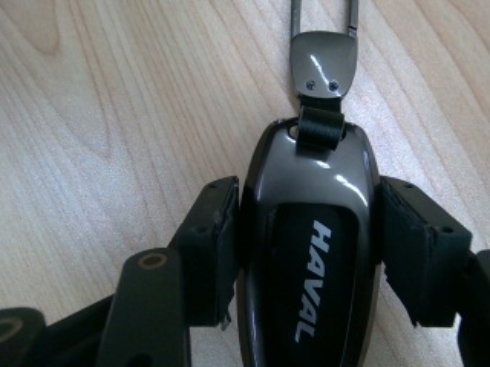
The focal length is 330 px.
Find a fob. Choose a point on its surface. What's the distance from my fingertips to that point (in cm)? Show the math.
Where the fingertips would meet: pixel (306, 202), depth ~ 11.2 cm
Fob: pixel (308, 240), depth ~ 8.2 cm
Ahead = object depth - fingertip depth = 8.2 - 11.2 = -3.0 cm
Right of the fingertips ~ -0.2 cm
Down from the fingertips ~ 0.8 cm
Total distance = sqrt(ahead**2 + right**2 + down**2) = sqrt((-3.0)**2 + (-0.2)**2 + 0.8**2) = 3.1 cm
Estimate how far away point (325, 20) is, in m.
0.11
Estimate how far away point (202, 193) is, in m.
0.09
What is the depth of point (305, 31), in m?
0.10
